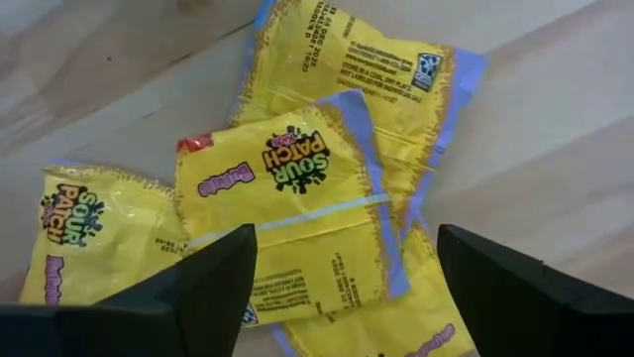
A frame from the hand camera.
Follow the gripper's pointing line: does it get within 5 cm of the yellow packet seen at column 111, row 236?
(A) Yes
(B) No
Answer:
B
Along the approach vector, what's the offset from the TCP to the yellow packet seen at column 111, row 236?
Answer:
16 mm
